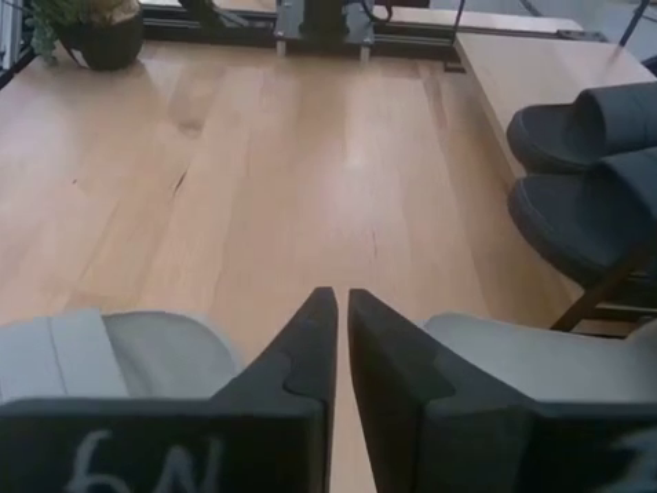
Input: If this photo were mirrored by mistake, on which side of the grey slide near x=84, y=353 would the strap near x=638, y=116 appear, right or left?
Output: left
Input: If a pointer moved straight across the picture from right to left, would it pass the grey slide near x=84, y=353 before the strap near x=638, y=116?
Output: no
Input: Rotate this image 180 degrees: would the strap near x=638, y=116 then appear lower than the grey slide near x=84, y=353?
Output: yes
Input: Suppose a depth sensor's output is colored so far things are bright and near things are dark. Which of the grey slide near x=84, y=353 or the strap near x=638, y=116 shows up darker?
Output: the grey slide
